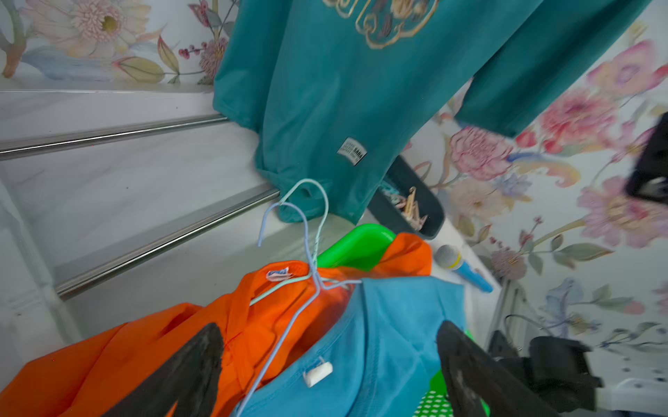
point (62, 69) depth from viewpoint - 13.5 inches.
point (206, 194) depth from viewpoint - 13.8 inches.
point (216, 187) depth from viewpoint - 14.4 inches.
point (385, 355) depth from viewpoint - 10.1 inches.
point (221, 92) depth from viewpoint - 15.0 inches.
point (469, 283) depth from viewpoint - 22.6 inches.
